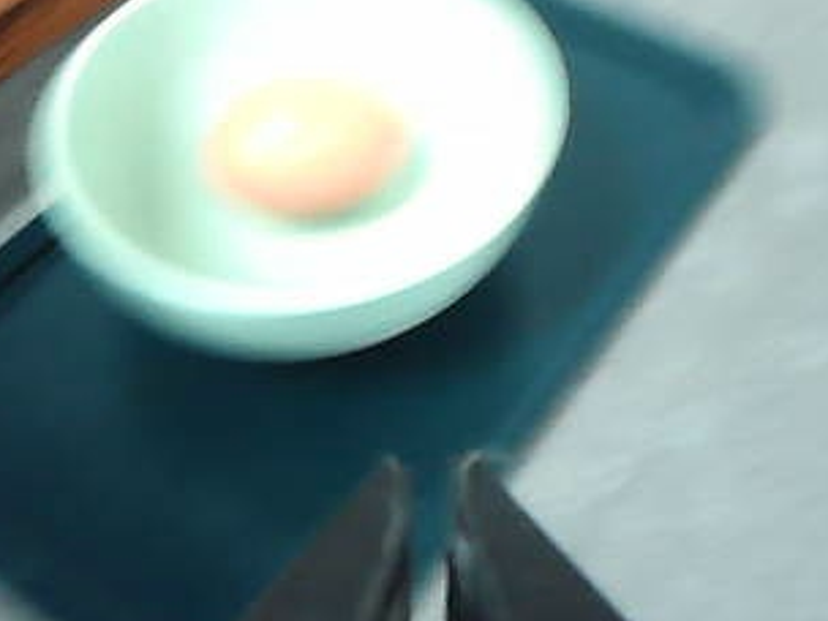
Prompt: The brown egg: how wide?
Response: 41 mm

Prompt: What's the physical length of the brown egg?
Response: 59 mm

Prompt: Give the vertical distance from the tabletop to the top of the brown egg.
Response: 40 mm

